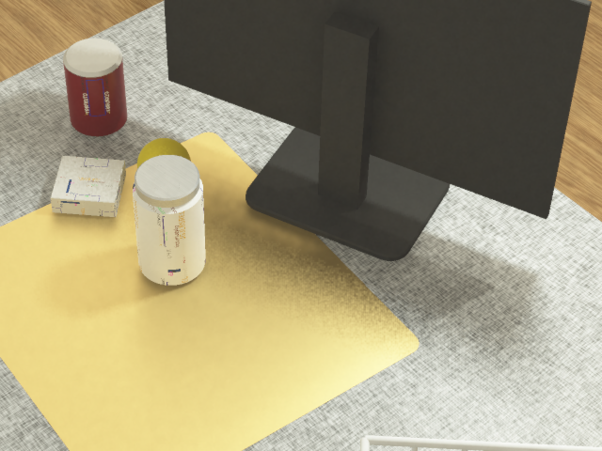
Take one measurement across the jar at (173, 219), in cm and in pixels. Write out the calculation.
Physical size: about 7.7 cm
Endpoints: (136, 221), (203, 218)
Size in the image = sqrt((203 - 136)^2 + (221 - 218)^2) = 67 px
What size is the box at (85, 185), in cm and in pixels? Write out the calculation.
Physical size: about 8.2 cm
Endpoints: (55, 183), (121, 188)
Size in the image = sqrt((121 - 55)^2 + (188 - 183)^2) = 66 px
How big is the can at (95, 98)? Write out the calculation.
Physical size: about 12.6 cm
Endpoints: (91, 38), (99, 136)
Size in the image = sqrt((99 - 91)^2 + (136 - 38)^2) = 98 px
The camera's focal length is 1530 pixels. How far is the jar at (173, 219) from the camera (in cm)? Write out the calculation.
Depth = focal length * physical size / size in the image = 1530 * 7.7 / 67 = 175.8 cm
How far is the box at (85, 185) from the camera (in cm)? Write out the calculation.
Depth = focal length * physical size / size in the image = 1530 * 8.2 / 66 = 190.1 cm
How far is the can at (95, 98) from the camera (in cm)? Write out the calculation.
Depth = focal length * physical size / size in the image = 1530 * 12.6 / 98 = 196.7 cm
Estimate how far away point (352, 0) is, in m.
1.691
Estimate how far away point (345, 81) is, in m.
1.740
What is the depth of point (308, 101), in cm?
183.1
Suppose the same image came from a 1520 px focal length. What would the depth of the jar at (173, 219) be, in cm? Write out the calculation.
Depth = focal length * physical size / size in the image = 1520 * 7.7 / 67 = 174.7 cm
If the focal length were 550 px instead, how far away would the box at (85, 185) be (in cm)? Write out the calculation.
Depth = focal length * physical size / size in the image = 550 * 8.2 / 66 = 68.3 cm
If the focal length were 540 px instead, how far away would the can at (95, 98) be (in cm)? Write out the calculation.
Depth = focal length * physical size / size in the image = 540 * 12.6 / 98 = 69.4 cm
